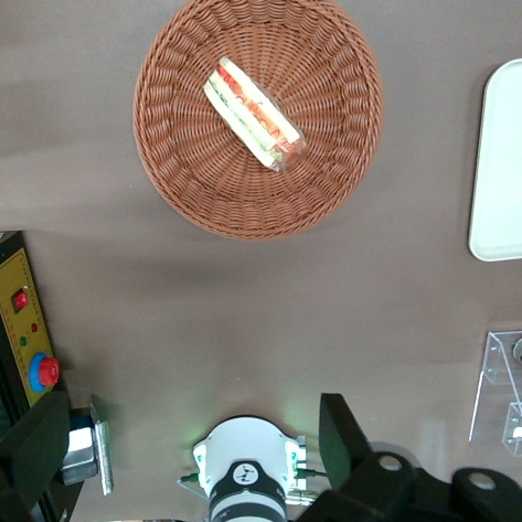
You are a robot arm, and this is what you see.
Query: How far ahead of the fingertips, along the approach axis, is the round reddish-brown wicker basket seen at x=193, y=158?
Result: That'd be 428 mm.
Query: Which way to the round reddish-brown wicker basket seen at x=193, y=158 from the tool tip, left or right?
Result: I'd say left.
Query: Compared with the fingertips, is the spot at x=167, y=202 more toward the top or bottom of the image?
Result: The spot at x=167, y=202 is closer to the top edge than the fingertips.
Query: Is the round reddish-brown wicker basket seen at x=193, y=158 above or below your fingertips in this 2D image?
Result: The round reddish-brown wicker basket seen at x=193, y=158 appears above the fingertips in the 2D image.
